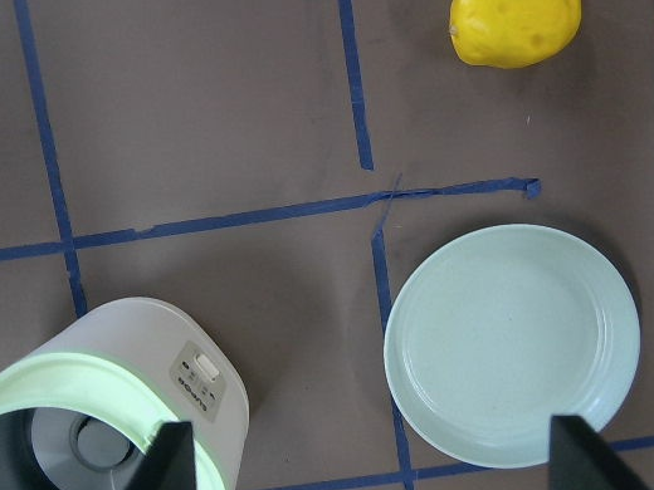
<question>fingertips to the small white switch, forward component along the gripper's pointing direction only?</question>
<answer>238mm</answer>
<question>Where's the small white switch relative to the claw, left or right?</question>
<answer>Left</answer>
